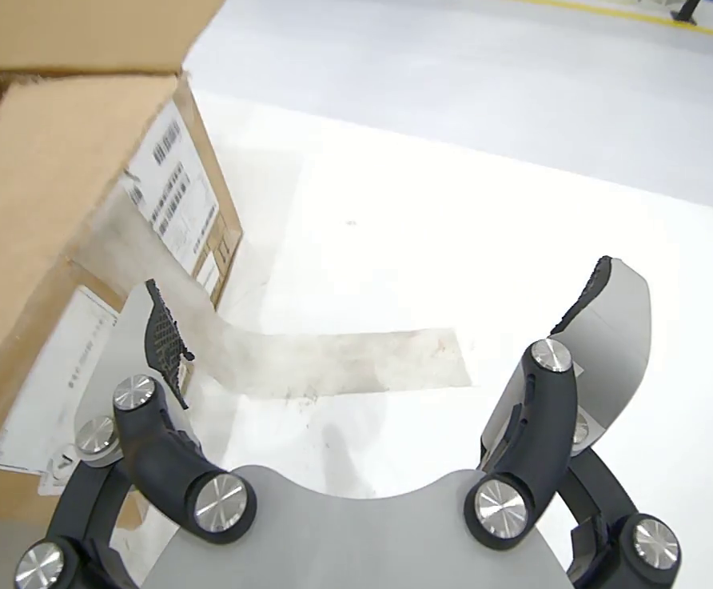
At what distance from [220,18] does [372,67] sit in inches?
40.04

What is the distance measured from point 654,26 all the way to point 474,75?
1.247 meters

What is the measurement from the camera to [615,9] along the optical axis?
1888mm

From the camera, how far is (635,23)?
5.927 ft

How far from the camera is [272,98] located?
1575 mm

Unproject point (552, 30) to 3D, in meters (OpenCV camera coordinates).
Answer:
(1.009, -1.368, 1.774)

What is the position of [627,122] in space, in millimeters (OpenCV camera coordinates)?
(1095, -687, 1412)

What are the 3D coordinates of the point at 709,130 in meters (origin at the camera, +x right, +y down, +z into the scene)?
(1.452, -0.661, 1.382)

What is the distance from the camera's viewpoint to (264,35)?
72.24 inches

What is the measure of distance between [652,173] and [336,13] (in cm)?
176.1

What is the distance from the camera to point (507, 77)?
158.3 centimetres

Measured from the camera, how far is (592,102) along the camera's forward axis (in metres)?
1.483

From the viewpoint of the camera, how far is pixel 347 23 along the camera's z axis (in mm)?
1862

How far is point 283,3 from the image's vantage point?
78.69 inches

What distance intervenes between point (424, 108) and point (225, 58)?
1.025m

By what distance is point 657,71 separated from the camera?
5.202 ft
